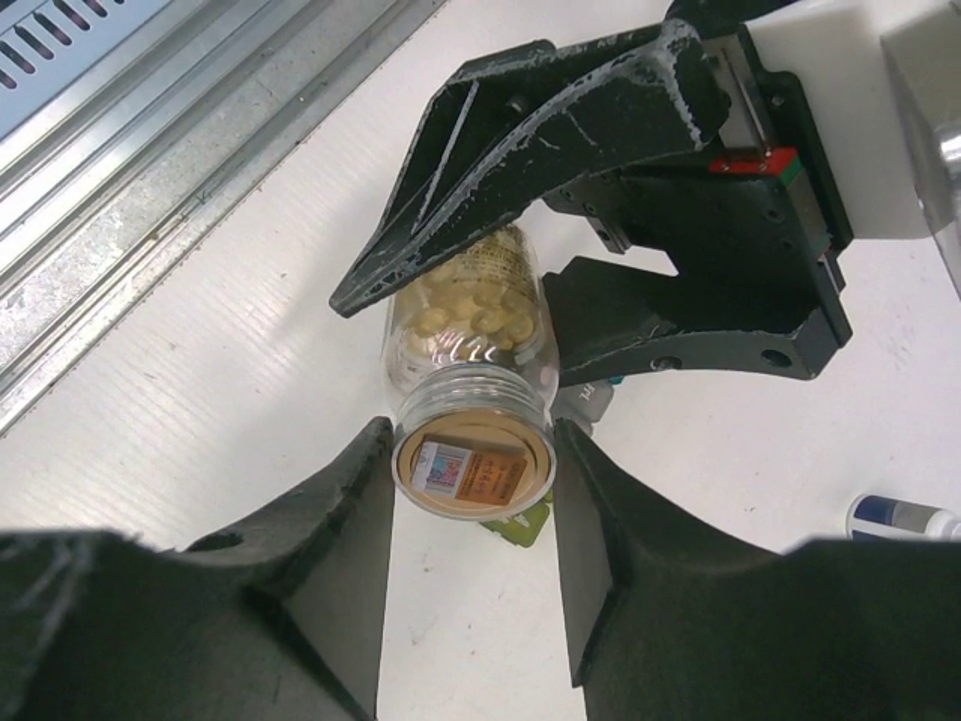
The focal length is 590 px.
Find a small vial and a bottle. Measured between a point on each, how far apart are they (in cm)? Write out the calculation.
Small vial: pixel (876, 517), depth ≈ 47.5 cm
Bottle: pixel (472, 364), depth ≈ 14.1 cm
Gap across the image ≈ 34.9 cm
Depth gap = 47.5 - 14.1 = 33.4 cm
Straight-line distance = √(gap across the image² + depth gap²) = √(34.9² + 33.4²) = 48.3 cm
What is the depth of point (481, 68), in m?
0.165
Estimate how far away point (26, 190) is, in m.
0.273
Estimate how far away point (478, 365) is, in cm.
14.1
